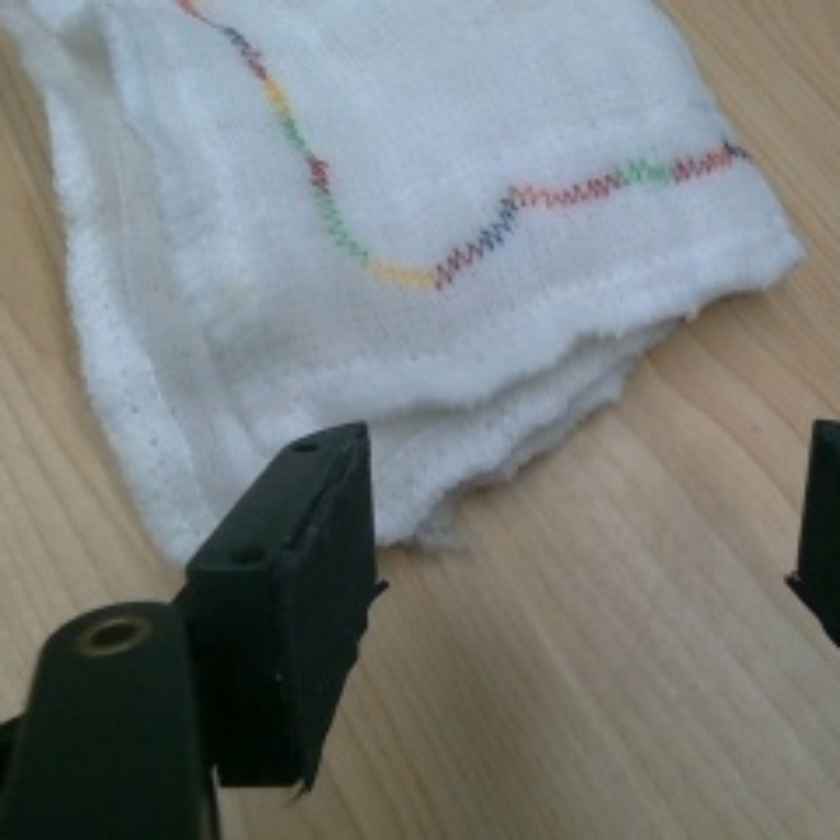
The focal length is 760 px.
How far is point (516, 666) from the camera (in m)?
0.142
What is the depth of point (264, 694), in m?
0.066
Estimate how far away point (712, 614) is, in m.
0.154
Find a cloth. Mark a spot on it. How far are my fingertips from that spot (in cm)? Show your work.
Where the fingertips would meet: at (584, 464), depth ≈ 11.2 cm
Cloth: at (414, 201), depth ≈ 14.0 cm
Ahead = object depth - fingertip depth = 14.0 - 11.2 = 2.8 cm
Right of the fingertips ≈ -2.9 cm
Down from the fingertips ≈ -4.7 cm
Total distance = √(ahead² + right² + down²) = √(2.8² + (-2.9)² + (-4.7)²) = 6.2 cm
